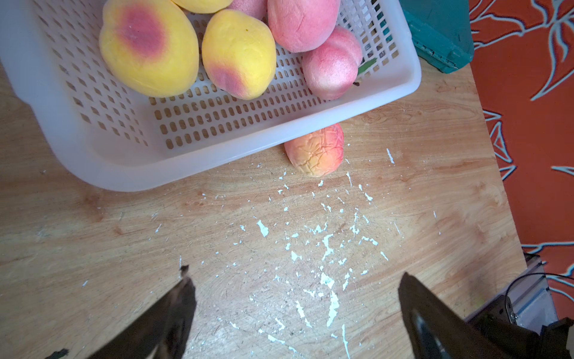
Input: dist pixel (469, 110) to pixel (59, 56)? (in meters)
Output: 0.701 m
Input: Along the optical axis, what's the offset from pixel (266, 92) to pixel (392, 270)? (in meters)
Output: 0.044 m
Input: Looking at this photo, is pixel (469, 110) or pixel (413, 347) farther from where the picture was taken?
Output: Pixel (469, 110)
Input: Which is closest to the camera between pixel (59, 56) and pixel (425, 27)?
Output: Pixel (59, 56)
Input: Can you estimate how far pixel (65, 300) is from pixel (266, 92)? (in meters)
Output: 0.278 m
